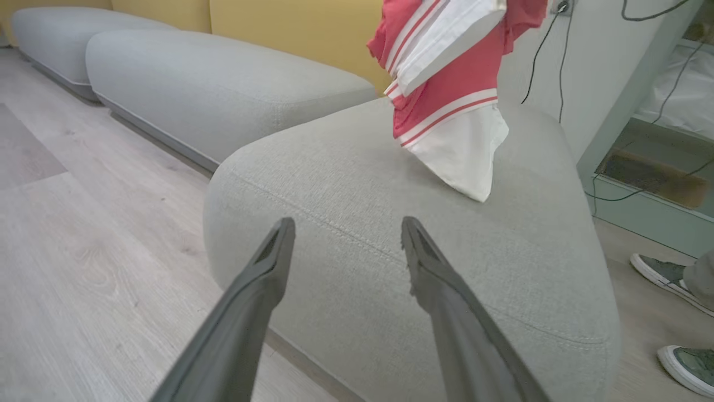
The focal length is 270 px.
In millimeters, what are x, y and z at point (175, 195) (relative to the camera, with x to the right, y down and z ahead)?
(-540, 12, 815)

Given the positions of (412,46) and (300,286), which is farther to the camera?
(300,286)

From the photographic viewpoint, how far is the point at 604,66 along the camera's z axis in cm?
104.2

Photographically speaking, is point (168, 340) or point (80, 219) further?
point (80, 219)

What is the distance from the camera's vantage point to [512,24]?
278 mm

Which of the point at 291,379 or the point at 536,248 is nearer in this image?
the point at 536,248

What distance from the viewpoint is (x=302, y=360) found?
1.611ft

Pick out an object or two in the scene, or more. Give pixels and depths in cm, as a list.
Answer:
- grey seat (362, 195): 33.6 cm
- jersey (447, 83): 30.3 cm

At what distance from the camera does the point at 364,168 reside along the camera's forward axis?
1.231 ft

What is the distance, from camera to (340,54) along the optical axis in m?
1.09

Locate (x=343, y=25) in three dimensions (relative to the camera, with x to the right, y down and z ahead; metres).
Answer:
(-0.045, -0.641, 1.044)

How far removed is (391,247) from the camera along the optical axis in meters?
0.29

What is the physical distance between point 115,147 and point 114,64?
0.996 ft

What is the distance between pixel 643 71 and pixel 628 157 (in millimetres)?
334

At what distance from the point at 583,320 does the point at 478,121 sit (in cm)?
23.0

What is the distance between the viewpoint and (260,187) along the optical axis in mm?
354

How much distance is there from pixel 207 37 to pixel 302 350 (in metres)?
1.29

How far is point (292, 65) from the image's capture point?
91.1cm
